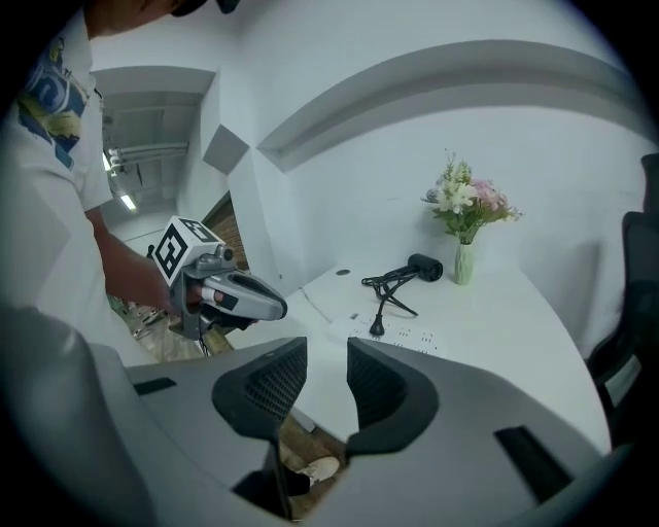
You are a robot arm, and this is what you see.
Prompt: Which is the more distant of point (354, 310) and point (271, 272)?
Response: point (271, 272)

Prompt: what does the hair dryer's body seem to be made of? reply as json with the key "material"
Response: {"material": "plastic"}

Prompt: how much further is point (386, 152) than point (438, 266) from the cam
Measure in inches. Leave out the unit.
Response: 2.8

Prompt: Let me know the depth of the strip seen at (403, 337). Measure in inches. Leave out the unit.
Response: 9.9

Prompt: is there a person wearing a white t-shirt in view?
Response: yes, on the left

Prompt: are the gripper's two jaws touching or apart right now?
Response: the jaws are apart, with a gap between them.

